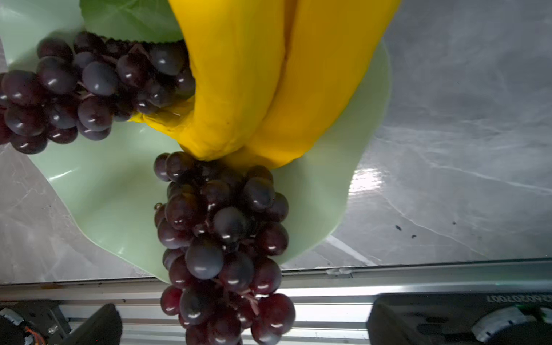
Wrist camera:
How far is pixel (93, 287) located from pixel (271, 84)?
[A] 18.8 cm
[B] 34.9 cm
B
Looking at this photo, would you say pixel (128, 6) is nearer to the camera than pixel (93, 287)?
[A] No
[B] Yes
B
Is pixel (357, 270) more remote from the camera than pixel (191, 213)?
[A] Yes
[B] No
A
